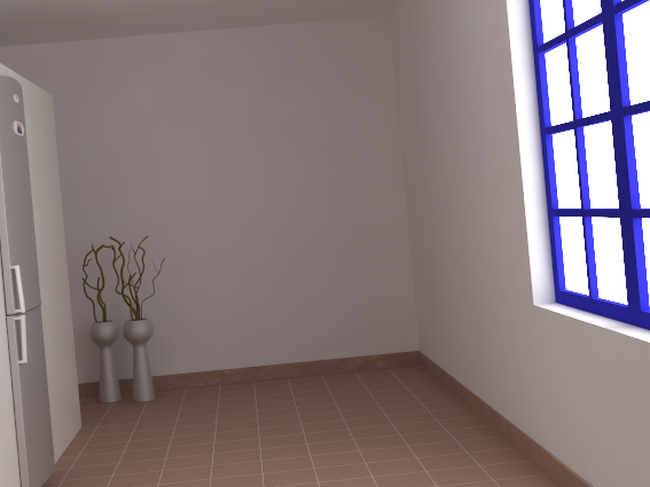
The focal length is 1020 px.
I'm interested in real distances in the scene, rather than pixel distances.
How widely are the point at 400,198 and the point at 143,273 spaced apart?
1.89 meters

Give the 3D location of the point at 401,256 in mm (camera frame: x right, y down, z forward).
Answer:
(545, 88, 7276)

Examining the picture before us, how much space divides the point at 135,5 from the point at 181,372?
261cm

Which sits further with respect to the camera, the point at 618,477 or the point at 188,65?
the point at 188,65

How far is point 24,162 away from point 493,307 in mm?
2353

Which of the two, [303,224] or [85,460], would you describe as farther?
[303,224]

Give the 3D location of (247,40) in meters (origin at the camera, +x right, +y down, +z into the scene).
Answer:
(-0.55, -1.44, 7.13)

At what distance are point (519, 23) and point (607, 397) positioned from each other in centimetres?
162

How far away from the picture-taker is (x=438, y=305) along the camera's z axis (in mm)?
6415

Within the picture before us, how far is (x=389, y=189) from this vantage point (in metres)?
7.25

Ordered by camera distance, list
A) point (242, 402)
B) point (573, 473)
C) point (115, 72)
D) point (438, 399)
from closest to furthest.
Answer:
point (573, 473), point (438, 399), point (242, 402), point (115, 72)

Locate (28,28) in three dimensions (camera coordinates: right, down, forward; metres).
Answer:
(-1.91, -1.38, 6.42)

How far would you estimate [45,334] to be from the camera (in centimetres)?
523

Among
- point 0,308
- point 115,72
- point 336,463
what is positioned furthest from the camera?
point 115,72

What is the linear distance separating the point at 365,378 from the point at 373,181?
139cm

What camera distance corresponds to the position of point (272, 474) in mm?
4662

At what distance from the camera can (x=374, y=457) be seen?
4821 mm

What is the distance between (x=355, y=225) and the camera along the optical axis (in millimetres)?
7242

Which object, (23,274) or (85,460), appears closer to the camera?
(23,274)

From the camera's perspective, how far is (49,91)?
277 inches

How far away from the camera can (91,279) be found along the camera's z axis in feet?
23.3

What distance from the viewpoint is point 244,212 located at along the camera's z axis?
7173mm

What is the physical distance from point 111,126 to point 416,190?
7.14 ft
